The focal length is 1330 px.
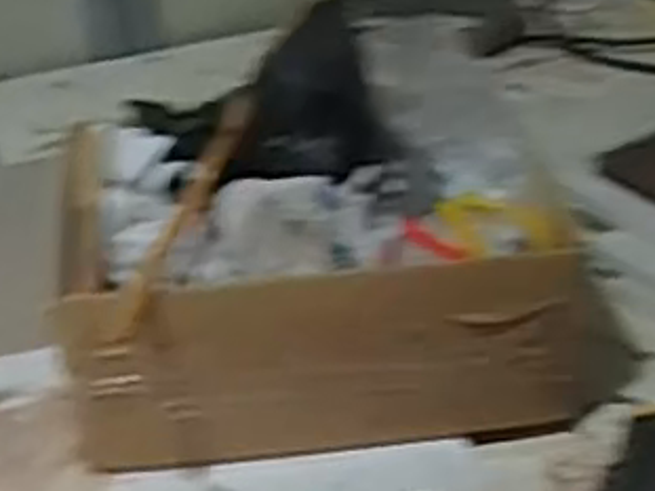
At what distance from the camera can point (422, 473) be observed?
78.6 cm

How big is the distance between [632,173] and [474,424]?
28.8 centimetres

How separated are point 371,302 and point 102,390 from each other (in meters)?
0.170

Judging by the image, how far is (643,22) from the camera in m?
1.429

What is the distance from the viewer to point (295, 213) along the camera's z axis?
846mm

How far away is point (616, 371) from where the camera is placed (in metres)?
0.872

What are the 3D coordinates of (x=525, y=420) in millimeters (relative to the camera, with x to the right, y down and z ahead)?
(125, 110, 835)

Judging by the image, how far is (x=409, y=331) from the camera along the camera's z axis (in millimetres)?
802

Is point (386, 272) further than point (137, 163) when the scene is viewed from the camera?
No

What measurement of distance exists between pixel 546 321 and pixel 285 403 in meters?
0.168

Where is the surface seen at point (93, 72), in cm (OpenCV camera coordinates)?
(-23.8, -17.5, 134.8)

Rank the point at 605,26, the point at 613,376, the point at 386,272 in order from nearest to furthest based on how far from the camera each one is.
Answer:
the point at 386,272, the point at 613,376, the point at 605,26

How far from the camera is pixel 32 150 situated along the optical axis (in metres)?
1.237

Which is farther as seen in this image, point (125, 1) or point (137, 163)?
point (125, 1)

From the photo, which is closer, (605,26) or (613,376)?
(613,376)

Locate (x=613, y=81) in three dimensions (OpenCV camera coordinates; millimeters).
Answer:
(293, -168, 1366)

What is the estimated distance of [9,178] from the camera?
1198 mm

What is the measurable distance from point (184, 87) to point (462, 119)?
0.504m

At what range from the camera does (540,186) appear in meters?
0.906

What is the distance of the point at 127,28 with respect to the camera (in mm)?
1469

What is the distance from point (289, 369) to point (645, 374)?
0.268 meters

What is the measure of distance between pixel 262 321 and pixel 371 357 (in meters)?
0.073

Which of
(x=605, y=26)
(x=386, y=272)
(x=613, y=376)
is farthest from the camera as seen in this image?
(x=605, y=26)
